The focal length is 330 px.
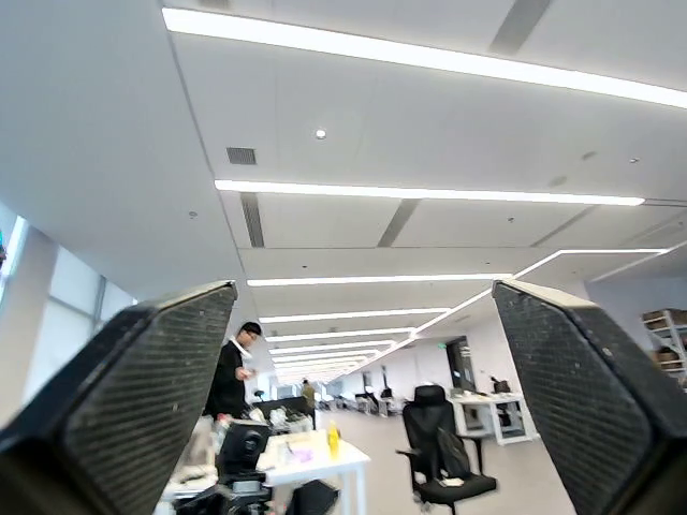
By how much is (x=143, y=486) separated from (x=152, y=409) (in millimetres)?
13

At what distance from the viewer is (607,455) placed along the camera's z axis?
54 millimetres

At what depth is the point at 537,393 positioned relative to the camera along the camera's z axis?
0.075 metres

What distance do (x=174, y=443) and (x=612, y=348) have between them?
0.283 feet

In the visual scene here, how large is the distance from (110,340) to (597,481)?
0.288 ft

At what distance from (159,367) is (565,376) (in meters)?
0.080

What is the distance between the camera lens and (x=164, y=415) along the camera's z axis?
0.214 feet

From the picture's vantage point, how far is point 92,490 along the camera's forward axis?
0.159ft

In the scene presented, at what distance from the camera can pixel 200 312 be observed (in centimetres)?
7.9

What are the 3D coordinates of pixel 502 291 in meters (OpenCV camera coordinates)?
(0.042, 0.005, 0.093)

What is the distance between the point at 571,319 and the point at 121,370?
81mm

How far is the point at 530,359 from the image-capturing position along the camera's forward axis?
0.257 ft

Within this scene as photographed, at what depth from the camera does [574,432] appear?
0.062 meters

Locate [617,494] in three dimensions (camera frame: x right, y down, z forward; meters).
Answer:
(0.042, 0.036, 0.052)

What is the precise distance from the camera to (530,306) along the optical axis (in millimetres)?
77

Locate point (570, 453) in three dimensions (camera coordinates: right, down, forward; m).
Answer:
(0.041, 0.035, 0.063)

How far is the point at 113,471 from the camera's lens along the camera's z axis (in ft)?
0.169
